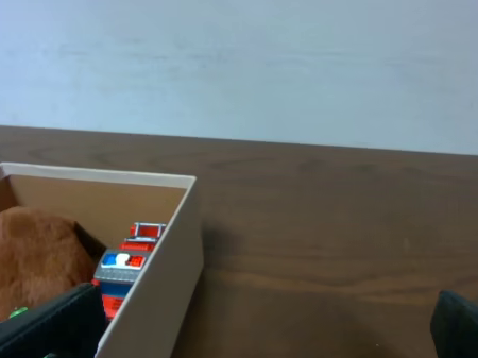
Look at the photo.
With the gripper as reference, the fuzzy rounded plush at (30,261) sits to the left.
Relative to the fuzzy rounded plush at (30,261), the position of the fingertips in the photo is lower.
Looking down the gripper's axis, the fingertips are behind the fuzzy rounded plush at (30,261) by 5.0 inches.
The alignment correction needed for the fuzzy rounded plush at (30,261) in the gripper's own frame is 6.5 inches left and 3.0 inches down.
